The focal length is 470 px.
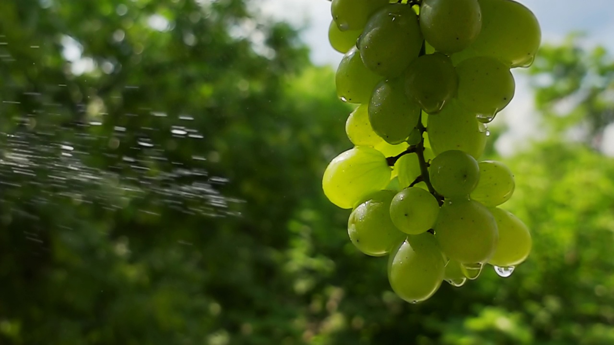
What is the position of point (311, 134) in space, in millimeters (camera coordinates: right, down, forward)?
(11, -97, 1222)

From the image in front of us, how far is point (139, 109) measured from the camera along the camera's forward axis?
71 centimetres

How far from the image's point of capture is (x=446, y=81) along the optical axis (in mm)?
216

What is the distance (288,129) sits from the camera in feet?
3.85

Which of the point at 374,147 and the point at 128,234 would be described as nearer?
the point at 374,147

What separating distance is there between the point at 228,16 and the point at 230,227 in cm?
45

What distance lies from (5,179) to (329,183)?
480 mm

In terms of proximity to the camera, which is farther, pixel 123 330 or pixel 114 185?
pixel 123 330

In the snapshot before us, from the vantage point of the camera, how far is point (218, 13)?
962 millimetres

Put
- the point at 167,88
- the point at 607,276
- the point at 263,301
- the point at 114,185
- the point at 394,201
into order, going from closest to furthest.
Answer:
the point at 394,201 < the point at 114,185 < the point at 167,88 < the point at 607,276 < the point at 263,301

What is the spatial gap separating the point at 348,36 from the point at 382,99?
0.05 m

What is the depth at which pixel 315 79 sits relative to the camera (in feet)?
4.22

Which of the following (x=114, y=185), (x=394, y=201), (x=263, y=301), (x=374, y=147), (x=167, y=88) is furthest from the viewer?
(x=263, y=301)

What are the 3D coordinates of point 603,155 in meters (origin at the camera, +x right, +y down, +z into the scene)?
(0.71, -0.04, 1.14)

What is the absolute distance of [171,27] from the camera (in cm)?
88

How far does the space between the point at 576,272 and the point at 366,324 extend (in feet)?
1.63

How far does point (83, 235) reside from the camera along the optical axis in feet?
2.68

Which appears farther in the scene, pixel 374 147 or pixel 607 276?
pixel 607 276

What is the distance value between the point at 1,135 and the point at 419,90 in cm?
51

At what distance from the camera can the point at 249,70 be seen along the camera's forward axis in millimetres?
1039

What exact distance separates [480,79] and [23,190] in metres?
0.58

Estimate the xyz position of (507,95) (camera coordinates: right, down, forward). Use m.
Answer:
(0.09, -0.04, 0.22)

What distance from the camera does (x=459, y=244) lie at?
0.70 ft
